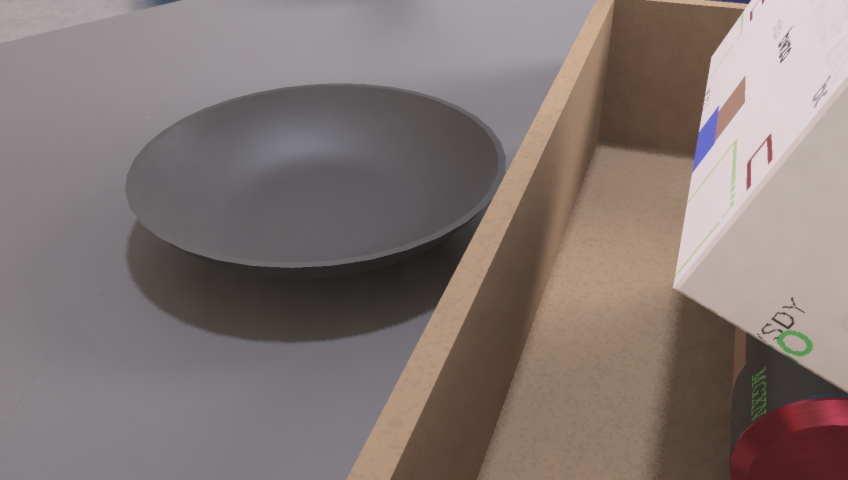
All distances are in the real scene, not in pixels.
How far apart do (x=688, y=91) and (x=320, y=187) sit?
176 millimetres

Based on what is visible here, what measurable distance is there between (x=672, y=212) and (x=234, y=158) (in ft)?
0.65

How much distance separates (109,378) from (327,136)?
16.8 centimetres

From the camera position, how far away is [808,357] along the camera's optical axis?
154 millimetres

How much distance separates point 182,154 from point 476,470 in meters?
0.21

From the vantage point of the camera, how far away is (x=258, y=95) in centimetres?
39.6

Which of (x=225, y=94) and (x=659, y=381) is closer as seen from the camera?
(x=659, y=381)

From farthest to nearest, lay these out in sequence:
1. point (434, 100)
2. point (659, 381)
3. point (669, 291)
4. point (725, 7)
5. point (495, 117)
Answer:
point (495, 117) → point (434, 100) → point (725, 7) → point (669, 291) → point (659, 381)

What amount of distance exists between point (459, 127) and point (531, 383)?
14.8cm

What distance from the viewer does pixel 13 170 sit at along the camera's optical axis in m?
0.40

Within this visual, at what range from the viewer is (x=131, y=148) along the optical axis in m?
0.41

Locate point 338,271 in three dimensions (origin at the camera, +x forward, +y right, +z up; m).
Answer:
(0.285, -0.030, -0.011)

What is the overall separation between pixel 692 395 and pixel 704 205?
0.11m

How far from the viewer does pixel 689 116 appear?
1.266 ft

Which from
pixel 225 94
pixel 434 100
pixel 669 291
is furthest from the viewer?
pixel 225 94

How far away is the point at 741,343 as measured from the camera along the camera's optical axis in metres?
0.23

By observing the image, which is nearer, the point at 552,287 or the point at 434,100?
the point at 552,287

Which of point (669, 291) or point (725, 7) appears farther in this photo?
point (725, 7)

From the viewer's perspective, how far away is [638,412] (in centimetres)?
25.5

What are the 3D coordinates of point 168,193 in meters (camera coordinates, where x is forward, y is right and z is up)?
(0.343, -0.108, 0.020)

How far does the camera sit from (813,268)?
0.480ft

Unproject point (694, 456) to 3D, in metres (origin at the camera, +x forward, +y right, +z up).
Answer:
(0.240, 0.080, -0.064)

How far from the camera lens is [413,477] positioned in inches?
6.36
